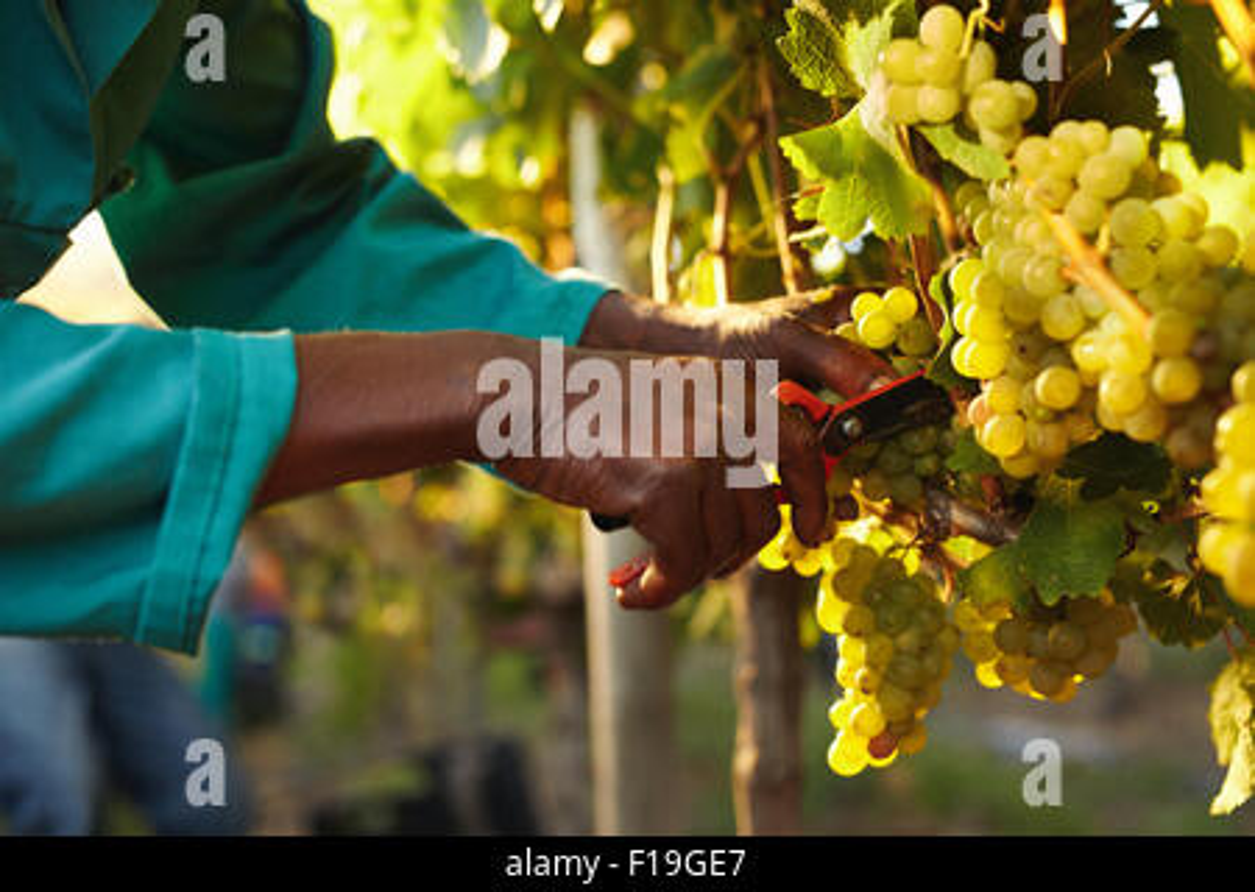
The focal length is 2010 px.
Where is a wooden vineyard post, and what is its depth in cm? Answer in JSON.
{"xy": [614, 628], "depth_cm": 184.6}
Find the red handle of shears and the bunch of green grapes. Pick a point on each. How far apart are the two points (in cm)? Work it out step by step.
Red handle of shears: at (787, 400), depth ≈ 100.7 cm
Bunch of green grapes: at (882, 656), depth ≈ 100.0 cm
Offset across the image ≈ 13.6 cm
Depth offset = 100.7 - 100.0 = 0.7 cm
Total distance = √(offset across the image² + depth offset²) = √(13.6² + 0.7²) = 13.6 cm
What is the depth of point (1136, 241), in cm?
81.5
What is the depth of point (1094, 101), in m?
0.960
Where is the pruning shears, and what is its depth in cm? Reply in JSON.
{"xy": [835, 433], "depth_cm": 98.1}
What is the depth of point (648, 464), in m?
0.919
